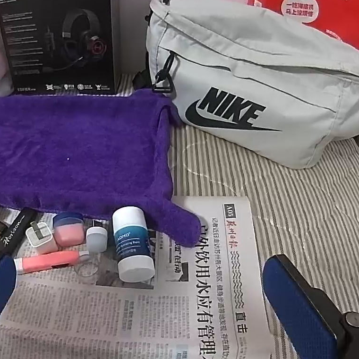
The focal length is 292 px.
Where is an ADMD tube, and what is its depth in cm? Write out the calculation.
Position in the image: (132, 245)
Edges: (116, 247), (149, 242)
Size in pixels = √((149 - 116)² + (247 - 242)²) = 33 px
True size ≈ 3.4 cm
Distance = focal length · true size / size in pixels = 292 · 3.4 / 33 = 30.1 cm
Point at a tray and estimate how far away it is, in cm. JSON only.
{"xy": [63, 148], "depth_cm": 42.0}
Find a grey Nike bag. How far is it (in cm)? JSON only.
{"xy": [266, 82], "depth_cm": 34.6}
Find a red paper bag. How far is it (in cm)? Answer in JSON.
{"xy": [318, 2], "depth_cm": 35.5}
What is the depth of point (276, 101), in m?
0.34
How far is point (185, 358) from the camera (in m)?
0.22
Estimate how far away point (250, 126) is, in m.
0.38
